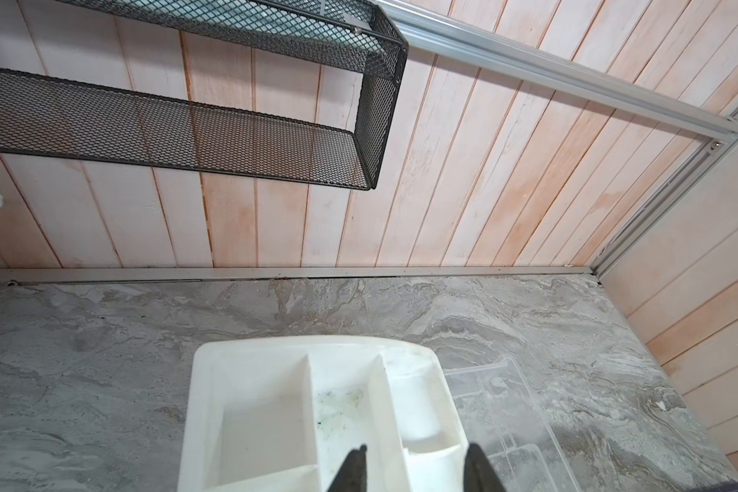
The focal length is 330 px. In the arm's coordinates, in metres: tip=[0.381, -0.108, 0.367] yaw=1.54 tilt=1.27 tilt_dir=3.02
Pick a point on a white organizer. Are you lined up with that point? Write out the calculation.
White organizer: pixel (385, 389)
Where the gripper would land if lowered straight down: below the picture
Offset right in the picture ≈ 0.013 m
Offset up in the picture ≈ 0.075 m
Picture right, in the arm's axes = (cos(yaw), sin(yaw)) = (cos(1.54), sin(1.54)) = (0.031, 1.000)
Picture up, in the arm's axes = (-sin(yaw), cos(yaw)) = (-1.000, 0.031)
Move = offset right × picture right + offset up × picture up = 0.013 × (0.031, 1.000) + 0.075 × (-1.000, 0.031) = (-0.075, 0.015) m
Target = tip + move = (0.381, -0.108) + (-0.075, 0.015) = (0.306, -0.093) m
Length of the move = √((-0.075)² + 0.015²) = 0.076 m
Lined up (within 0.02 m)? 0.076 ≥ 0.02, so no
